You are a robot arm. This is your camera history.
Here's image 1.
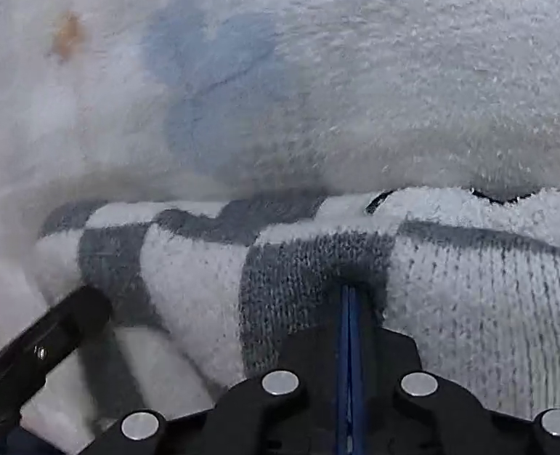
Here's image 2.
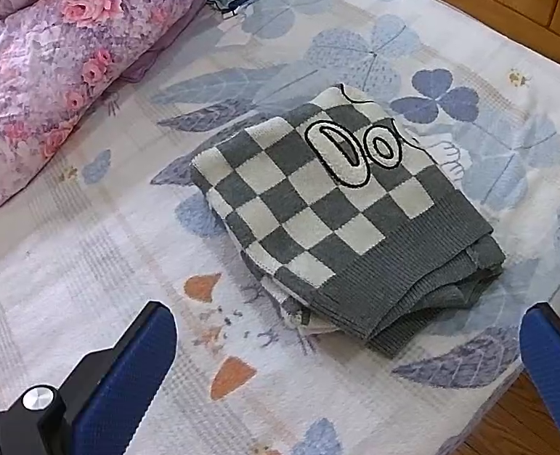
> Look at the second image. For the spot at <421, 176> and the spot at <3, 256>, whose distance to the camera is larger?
The spot at <3, 256>
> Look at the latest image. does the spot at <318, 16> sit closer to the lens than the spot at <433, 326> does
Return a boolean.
False
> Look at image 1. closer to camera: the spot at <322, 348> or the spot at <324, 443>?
The spot at <324, 443>
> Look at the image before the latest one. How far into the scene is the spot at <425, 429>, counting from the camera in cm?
7.4 cm
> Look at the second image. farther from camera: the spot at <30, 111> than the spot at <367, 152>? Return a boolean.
True
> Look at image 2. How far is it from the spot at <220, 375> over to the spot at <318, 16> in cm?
72.7 cm
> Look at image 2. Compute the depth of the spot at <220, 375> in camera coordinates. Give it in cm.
54.2 cm
